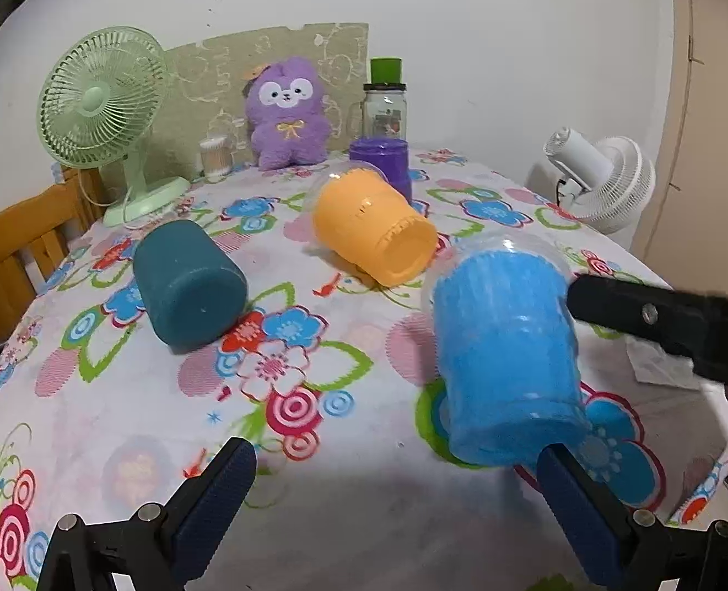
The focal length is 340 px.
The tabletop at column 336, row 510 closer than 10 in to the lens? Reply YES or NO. YES
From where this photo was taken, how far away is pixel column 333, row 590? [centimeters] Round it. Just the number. 9
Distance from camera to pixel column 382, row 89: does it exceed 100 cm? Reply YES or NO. NO
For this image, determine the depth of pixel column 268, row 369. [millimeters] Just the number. 178
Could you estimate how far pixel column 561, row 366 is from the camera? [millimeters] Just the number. 99
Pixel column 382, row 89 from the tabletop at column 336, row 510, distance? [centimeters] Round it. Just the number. 57
